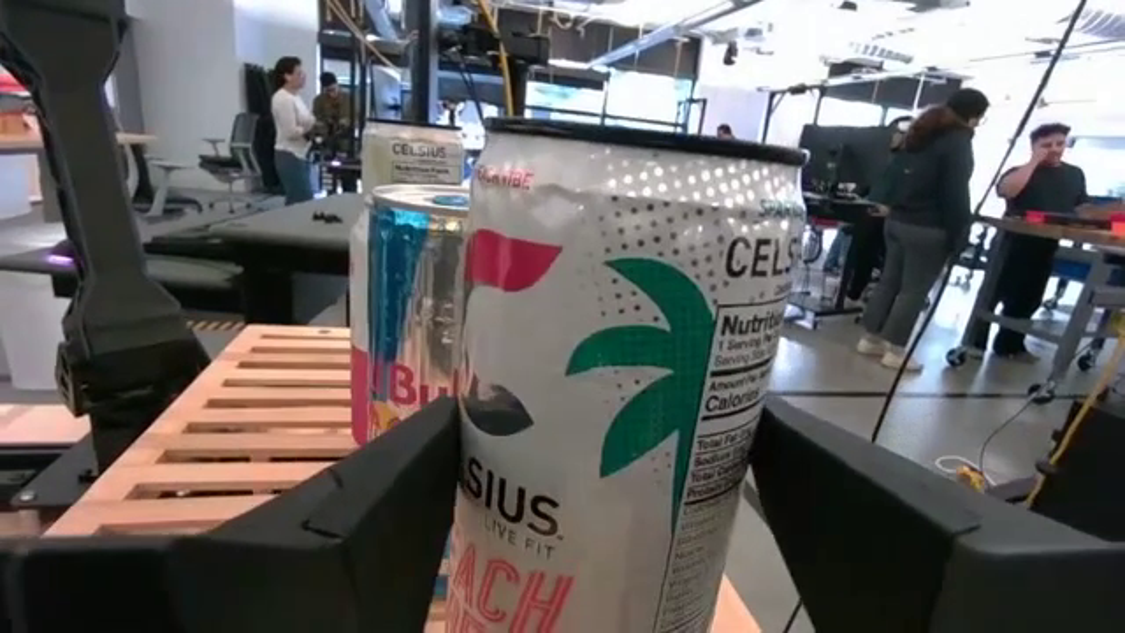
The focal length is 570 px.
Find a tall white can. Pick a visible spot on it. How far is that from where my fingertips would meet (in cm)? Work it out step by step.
Where the fingertips would meet: pixel (613, 416), depth ≈ 10.9 cm
Tall white can: pixel (638, 225), depth ≈ 7.4 cm
Ahead = object depth - fingertip depth = 7.4 - 10.9 = -3.5 cm
Right of the fingertips ≈ 0.0 cm
Down from the fingertips ≈ -3.1 cm
Distance = √(ahead² + right² + down²) = √((-3.5)² + 0.0² + (-3.1)²) = 4.7 cm
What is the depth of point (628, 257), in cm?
7.5
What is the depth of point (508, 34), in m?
1.051
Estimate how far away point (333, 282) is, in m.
1.041
